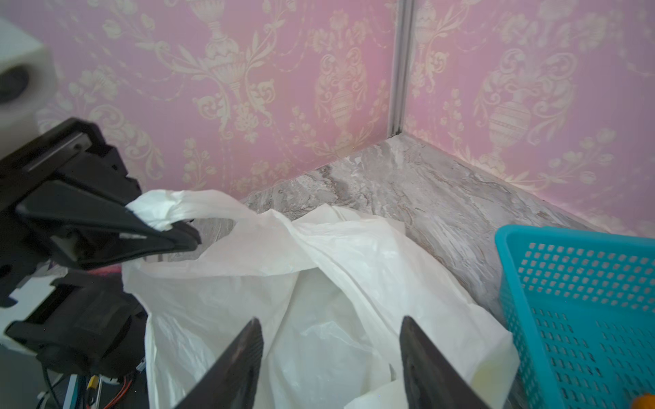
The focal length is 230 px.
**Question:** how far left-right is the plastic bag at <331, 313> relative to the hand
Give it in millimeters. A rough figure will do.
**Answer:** Roughly 5 millimetres to the right for the plastic bag.

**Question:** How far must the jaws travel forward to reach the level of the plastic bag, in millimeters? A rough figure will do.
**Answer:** 175 millimetres from the fingertips.

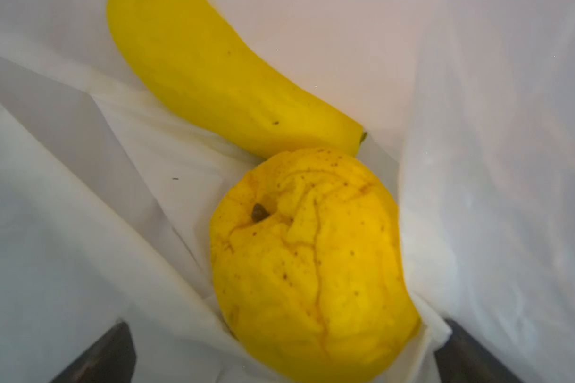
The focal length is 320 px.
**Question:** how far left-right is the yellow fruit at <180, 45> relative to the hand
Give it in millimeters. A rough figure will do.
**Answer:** Roughly 39 millimetres to the left for the yellow fruit at <180, 45>.

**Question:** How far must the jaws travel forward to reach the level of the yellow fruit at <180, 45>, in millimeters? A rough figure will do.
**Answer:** 73 millimetres from the fingertips.

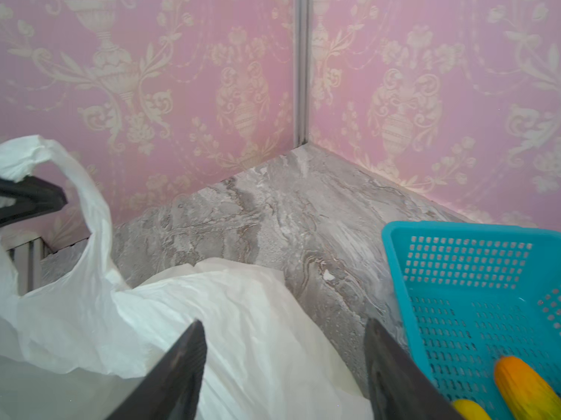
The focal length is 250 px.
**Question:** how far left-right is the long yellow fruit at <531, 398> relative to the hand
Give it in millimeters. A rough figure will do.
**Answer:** Roughly 257 millimetres to the right for the long yellow fruit at <531, 398>.

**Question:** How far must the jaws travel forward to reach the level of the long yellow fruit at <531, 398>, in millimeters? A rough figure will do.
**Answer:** 75 millimetres from the fingertips.

